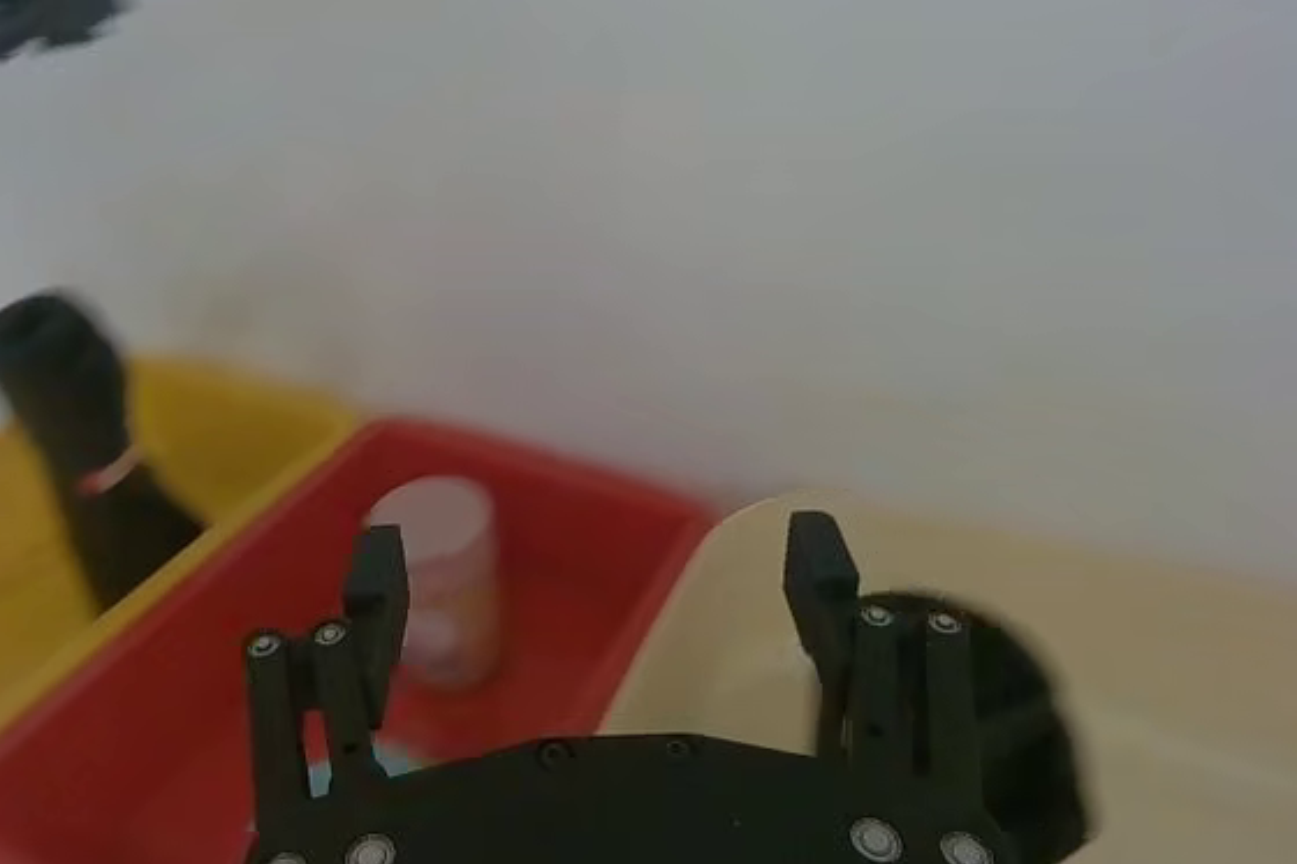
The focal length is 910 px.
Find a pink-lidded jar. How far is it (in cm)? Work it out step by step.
Position in the image: (445, 513)
Opposite edges: (422, 478), (473, 685)
Size in the image = sqrt((473 - 422)**2 + (685 - 478)**2) = 213 px
Real size ~ 8.9 cm
Depth = focal length * real size / size in the image = 910 * 8.9 / 213 = 38.0 cm
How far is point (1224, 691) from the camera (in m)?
0.326
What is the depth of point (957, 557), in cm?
35.2
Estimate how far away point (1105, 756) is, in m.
0.341
